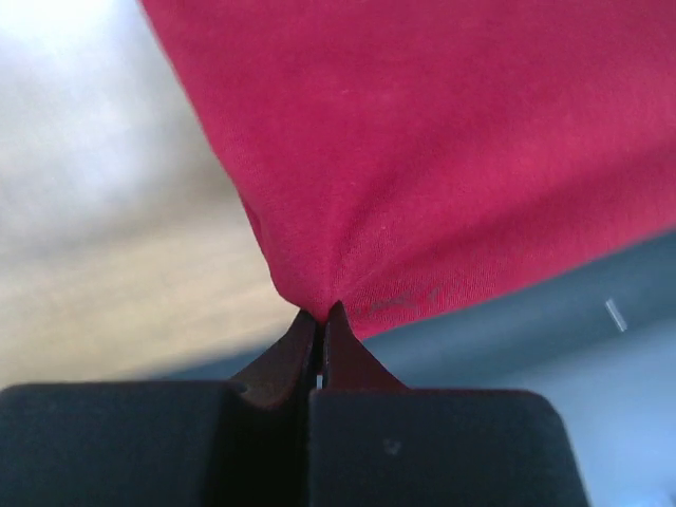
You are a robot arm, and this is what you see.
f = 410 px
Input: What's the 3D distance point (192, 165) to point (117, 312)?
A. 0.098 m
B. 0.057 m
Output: A. 0.098 m
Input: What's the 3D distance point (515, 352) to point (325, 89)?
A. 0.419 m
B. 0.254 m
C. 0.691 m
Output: B. 0.254 m
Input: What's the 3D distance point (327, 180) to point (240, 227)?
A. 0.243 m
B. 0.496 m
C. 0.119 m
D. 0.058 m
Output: D. 0.058 m
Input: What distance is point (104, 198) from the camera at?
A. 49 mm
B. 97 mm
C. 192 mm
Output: C. 192 mm
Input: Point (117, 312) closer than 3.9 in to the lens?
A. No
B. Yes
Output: A. No
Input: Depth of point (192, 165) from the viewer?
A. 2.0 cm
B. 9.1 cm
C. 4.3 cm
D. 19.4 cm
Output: D. 19.4 cm
